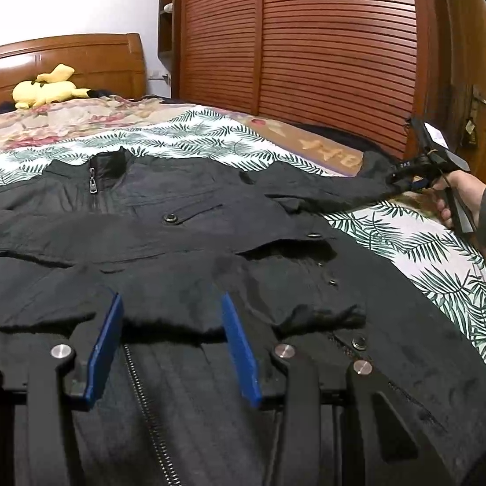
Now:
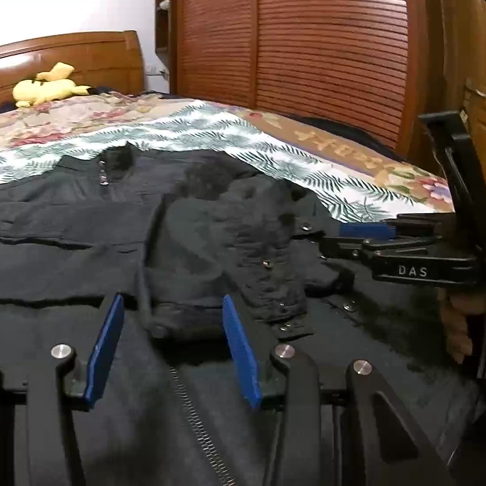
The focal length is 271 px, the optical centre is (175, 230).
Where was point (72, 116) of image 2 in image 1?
[71, 119]
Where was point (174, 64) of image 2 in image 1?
[177, 68]
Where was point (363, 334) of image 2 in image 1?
hidden
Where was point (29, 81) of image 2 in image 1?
[29, 82]
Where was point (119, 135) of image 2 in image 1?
[115, 140]
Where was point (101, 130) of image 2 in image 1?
[98, 135]
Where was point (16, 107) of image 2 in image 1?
[15, 108]
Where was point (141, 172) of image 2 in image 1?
[133, 180]
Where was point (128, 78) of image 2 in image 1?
[130, 81]
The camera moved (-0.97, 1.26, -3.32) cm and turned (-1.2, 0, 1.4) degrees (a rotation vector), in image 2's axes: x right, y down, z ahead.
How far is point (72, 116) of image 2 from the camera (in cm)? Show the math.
Match in image 1: (71, 119)
Lens distortion: too large to triangulate
Estimated depth ≈ 117.6 cm
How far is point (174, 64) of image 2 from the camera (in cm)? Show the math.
Match in image 1: (177, 68)
Lens distortion: too large to triangulate
Estimated depth ≈ 148.6 cm
